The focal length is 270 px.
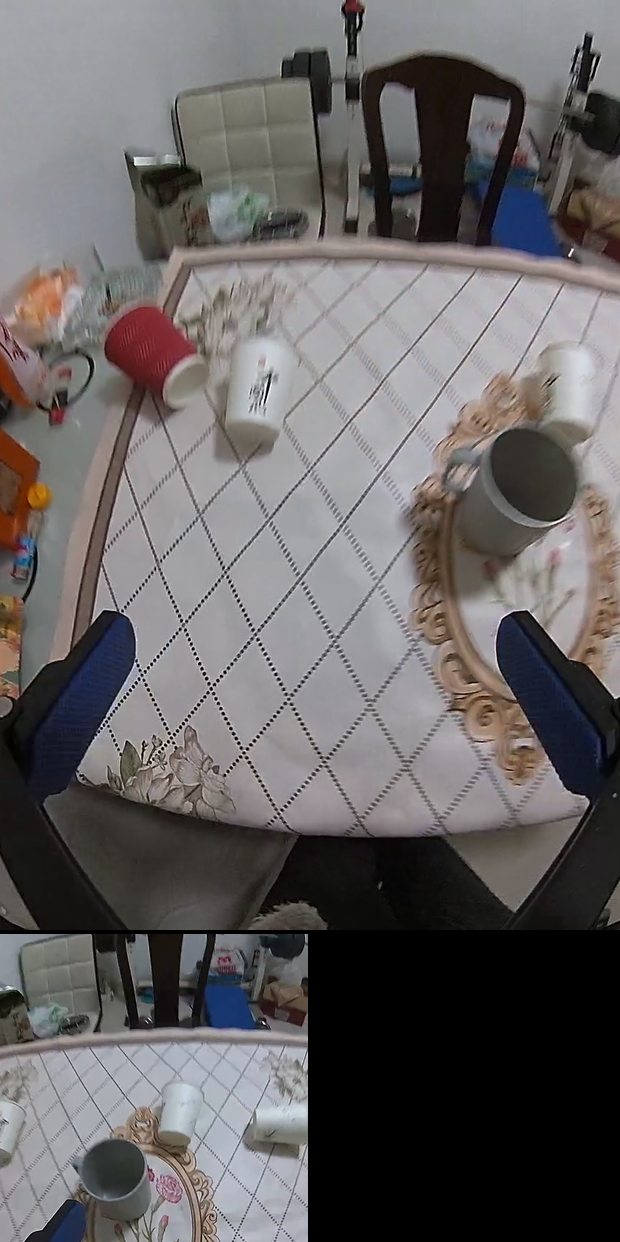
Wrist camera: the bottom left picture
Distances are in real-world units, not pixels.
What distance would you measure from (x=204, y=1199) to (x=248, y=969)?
2.12m

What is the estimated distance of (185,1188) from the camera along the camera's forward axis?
0.38 m

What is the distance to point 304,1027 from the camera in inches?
76.60

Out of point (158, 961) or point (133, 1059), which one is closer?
point (133, 1059)

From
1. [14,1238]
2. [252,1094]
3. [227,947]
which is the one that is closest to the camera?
[14,1238]

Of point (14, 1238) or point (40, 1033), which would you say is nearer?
point (14, 1238)

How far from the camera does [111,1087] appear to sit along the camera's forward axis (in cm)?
53.5

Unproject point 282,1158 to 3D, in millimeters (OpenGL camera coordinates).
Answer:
(211, -114, -404)

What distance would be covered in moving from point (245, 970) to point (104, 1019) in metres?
1.18

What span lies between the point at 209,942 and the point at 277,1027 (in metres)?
1.14

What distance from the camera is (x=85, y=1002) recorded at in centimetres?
130.9

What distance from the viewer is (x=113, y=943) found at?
1.68 meters

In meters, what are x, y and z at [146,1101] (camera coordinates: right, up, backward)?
(-0.015, -0.025, -0.504)

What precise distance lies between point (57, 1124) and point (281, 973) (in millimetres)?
1957

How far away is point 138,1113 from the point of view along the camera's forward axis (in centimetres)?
48.5

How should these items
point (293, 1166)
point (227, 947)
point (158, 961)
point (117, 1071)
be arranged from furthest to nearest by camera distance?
point (227, 947) > point (158, 961) > point (117, 1071) > point (293, 1166)

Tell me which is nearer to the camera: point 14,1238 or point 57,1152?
point 14,1238

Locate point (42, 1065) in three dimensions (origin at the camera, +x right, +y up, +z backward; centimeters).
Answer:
(-26.0, 5.8, -60.1)

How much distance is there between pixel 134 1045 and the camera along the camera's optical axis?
623mm

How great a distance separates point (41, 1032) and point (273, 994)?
1638 mm

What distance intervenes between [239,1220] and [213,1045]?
0.39 metres

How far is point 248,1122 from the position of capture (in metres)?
0.46

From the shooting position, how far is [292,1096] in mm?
496
